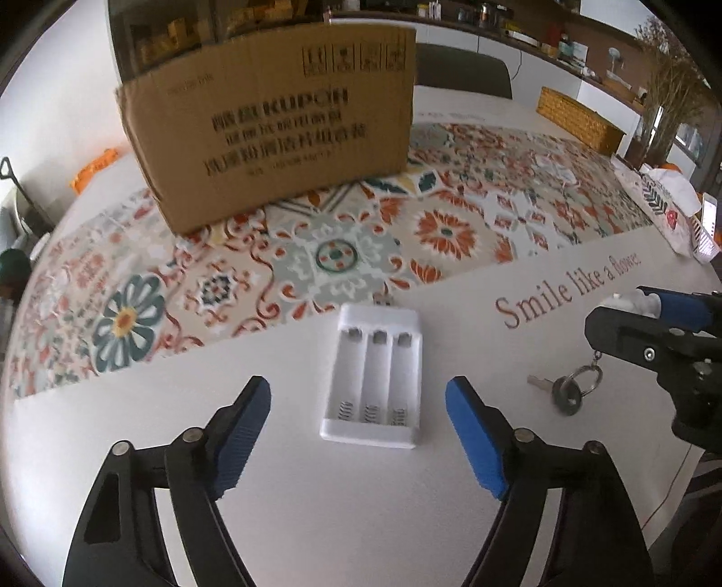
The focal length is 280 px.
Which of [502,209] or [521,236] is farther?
[502,209]

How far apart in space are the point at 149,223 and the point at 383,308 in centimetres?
27.5

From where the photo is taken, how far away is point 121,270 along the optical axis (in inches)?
7.71

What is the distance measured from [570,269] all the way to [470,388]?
0.185 metres

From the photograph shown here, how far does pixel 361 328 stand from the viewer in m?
0.148

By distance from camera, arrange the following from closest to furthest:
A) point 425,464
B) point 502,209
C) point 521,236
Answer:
point 425,464 < point 521,236 < point 502,209

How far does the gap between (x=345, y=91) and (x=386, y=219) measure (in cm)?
11.1

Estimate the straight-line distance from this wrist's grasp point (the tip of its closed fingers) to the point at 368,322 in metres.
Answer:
0.032

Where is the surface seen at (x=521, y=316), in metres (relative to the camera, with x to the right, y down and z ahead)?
(0.112, 0.007, 0.166)

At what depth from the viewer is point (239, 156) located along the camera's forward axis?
17.7cm

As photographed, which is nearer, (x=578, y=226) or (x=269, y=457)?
(x=269, y=457)

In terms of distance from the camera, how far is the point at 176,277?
0.615 feet

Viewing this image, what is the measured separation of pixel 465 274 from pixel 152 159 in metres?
0.248

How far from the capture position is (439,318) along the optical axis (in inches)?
6.53

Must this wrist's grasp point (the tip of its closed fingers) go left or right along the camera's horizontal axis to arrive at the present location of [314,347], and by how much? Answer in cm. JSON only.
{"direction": "left", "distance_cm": 2.5}

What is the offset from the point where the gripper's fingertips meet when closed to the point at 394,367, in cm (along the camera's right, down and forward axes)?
(2.0, -0.3, 1.3)

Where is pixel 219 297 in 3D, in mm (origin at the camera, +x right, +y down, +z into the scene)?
(-97, -7, 176)

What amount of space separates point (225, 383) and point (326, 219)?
14.6cm

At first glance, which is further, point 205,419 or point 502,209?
point 502,209

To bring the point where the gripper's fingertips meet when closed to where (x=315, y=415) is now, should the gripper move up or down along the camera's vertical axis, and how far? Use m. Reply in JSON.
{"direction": "down", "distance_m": 0.021}

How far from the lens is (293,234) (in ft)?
0.683

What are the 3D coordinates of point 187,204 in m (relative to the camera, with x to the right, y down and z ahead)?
(-0.141, -0.085, 0.187)

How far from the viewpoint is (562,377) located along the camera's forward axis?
0.141 metres

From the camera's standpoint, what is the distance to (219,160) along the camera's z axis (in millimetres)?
172

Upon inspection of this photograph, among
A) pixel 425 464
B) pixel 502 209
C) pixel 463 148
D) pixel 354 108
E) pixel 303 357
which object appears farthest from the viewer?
pixel 463 148

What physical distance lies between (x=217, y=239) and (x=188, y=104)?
11.7 cm

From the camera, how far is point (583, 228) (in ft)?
0.743
